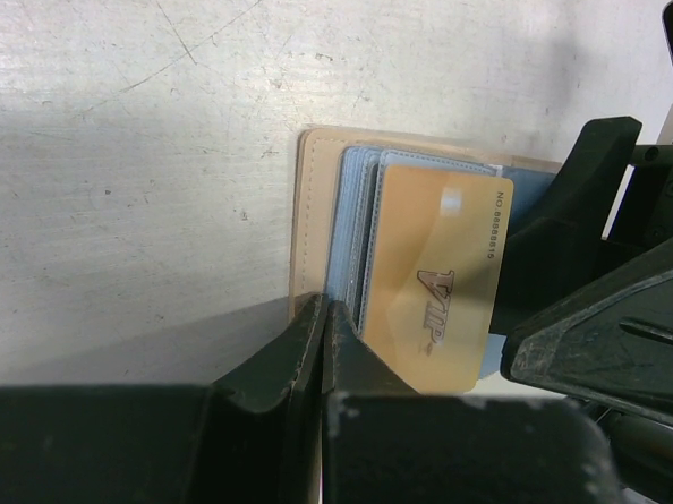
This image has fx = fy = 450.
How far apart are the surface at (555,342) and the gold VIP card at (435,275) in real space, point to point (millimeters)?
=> 52 mm
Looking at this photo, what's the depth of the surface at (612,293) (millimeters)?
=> 118 mm
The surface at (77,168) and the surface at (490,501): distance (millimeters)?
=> 105 mm
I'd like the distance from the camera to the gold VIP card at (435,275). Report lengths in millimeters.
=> 162 mm
